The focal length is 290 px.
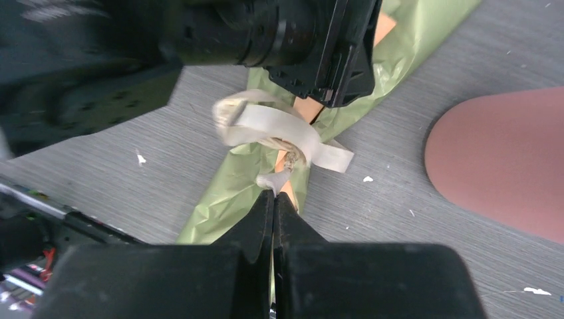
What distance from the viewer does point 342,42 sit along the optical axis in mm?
207

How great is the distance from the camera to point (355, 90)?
255mm

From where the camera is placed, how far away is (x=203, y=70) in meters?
0.34

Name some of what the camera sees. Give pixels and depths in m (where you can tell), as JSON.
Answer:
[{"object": "cream ribbon", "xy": [273, 126]}, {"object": "grey tabletop", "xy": [399, 219], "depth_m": 0.338}]

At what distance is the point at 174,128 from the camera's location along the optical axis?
353 millimetres

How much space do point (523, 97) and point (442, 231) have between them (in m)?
0.17

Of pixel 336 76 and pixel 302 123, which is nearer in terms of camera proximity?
pixel 336 76

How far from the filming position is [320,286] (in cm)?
3.1

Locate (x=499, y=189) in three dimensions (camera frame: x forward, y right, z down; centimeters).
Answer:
(20.9, 16.2, 1.9)

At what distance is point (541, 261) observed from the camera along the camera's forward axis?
1.073ft

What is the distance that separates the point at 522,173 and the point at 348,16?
15.6 cm

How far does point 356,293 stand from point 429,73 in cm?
34.7

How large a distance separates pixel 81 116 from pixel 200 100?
23.7 cm

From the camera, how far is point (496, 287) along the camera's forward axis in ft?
1.10

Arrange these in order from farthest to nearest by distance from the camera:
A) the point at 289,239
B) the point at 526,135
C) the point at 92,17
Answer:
1. the point at 526,135
2. the point at 92,17
3. the point at 289,239

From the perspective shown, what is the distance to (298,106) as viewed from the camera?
0.926ft

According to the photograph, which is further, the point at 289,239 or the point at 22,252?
the point at 22,252

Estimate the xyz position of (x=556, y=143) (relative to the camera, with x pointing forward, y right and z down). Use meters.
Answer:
(0.165, 0.161, -0.012)
